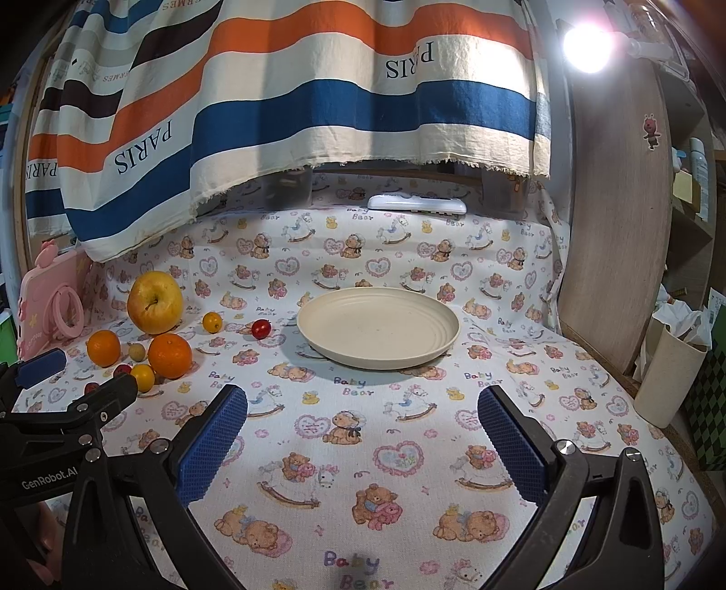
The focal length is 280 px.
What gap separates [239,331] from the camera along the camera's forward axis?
1.119 feet

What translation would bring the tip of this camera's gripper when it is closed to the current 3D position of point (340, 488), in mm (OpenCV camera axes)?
(-16, 82, 24)

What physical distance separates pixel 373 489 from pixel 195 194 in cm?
33.4

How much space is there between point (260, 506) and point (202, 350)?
219 mm

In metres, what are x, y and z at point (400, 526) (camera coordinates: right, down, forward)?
(0.022, 0.131, 0.127)

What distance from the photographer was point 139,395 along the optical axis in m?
0.205

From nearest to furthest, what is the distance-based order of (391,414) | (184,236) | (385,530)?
(385,530) < (391,414) < (184,236)

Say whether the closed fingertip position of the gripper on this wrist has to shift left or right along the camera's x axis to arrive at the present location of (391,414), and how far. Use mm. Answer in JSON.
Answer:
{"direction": "right", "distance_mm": 22}

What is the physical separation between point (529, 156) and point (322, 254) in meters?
0.325

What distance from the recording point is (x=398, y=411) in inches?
8.76

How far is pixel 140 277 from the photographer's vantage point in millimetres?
287

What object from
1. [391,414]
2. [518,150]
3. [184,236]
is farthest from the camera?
[184,236]

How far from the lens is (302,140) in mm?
282

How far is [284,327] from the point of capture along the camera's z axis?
358 millimetres

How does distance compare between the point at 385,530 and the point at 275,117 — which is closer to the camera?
the point at 385,530

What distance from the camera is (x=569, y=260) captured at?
37.6 centimetres

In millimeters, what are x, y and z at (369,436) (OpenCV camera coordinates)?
(5, 100, 197)

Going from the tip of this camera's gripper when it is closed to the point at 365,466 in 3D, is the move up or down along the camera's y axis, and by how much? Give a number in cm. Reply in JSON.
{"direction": "down", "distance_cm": 7.5}

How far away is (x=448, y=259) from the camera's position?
0.403 m

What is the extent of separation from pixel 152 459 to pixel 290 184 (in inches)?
15.61

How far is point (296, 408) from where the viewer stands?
0.729 feet

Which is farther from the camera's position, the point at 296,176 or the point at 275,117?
the point at 296,176

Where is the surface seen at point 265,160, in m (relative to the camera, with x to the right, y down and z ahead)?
(-0.126, -0.188, 0.310)

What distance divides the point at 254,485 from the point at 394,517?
9.3cm

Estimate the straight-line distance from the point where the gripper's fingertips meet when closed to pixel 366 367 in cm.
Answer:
13.0

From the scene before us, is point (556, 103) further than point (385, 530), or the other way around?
point (556, 103)

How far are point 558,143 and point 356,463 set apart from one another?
0.542 m
